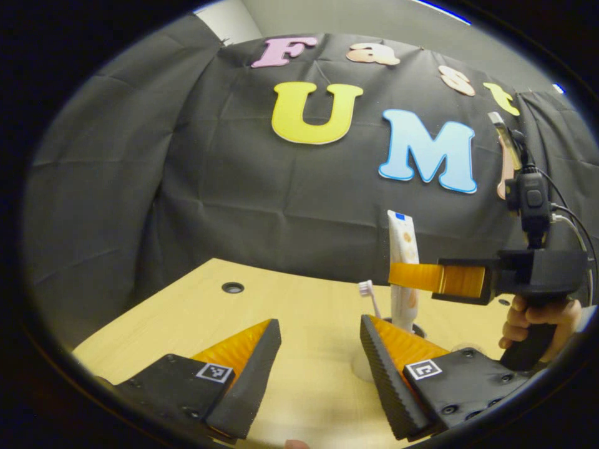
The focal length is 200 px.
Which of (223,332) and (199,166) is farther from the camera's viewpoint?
(199,166)

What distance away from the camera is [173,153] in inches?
28.30

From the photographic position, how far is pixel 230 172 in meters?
0.714

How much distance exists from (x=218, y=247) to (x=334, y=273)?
0.472 m

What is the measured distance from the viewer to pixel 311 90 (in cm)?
63.4

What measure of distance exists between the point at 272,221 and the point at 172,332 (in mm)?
533

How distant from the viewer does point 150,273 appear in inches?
29.49

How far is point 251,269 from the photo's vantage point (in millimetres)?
635

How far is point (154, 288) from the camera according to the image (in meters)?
0.768

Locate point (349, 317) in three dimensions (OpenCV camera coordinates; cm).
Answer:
(11.1, 24.2, 40.3)

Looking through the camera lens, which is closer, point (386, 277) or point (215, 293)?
point (215, 293)

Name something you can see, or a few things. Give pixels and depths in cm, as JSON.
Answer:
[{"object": "toothbrush", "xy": [369, 287], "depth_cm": 23.8}]

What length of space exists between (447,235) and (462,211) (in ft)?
0.394

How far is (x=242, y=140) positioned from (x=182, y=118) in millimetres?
383

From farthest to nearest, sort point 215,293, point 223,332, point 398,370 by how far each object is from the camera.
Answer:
point 215,293, point 223,332, point 398,370

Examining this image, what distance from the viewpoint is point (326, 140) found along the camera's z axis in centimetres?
66.0

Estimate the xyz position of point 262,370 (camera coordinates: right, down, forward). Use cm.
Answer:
(-2.4, 9.6, 8.5)

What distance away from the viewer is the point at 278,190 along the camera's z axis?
2.293 ft
